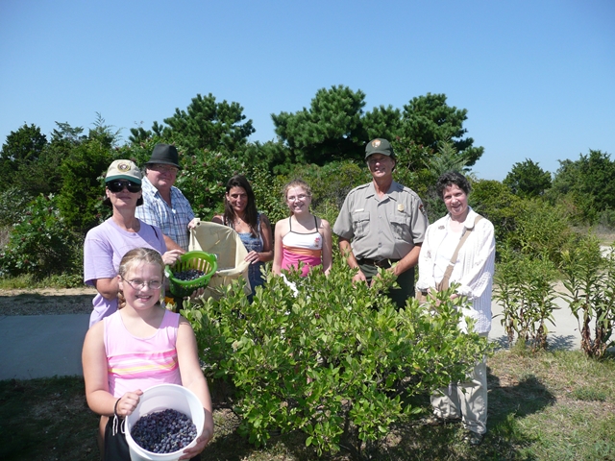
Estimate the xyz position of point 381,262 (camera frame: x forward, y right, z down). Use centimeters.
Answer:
(382, 62, 27)

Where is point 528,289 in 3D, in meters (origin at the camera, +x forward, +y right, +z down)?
(4.80, 2.31, 0.62)

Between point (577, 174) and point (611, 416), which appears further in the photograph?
point (577, 174)

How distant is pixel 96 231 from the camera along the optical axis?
253cm

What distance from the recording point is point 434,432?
11.0ft

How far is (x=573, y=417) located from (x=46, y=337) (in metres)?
5.47

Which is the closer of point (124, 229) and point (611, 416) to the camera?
point (124, 229)

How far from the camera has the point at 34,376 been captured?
14.1ft

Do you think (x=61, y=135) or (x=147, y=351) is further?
(x=61, y=135)

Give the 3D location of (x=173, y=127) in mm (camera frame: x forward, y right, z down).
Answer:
(19250, -5597, -4313)

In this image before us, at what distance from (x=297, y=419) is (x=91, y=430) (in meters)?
1.97

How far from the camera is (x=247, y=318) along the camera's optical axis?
2492mm

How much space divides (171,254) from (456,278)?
6.41ft

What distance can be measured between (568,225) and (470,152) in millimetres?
8195

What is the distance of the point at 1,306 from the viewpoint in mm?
6805

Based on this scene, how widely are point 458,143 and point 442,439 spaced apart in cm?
1761

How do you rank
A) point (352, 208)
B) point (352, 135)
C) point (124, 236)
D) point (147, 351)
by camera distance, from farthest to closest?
point (352, 135) > point (352, 208) > point (124, 236) > point (147, 351)

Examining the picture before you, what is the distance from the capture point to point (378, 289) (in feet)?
9.32

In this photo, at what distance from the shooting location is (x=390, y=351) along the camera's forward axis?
88.3 inches

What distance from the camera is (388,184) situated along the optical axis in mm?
3902

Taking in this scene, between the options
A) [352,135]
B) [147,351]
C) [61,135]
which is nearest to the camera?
[147,351]

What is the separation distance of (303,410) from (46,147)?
1230 inches

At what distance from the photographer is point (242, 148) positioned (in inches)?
704
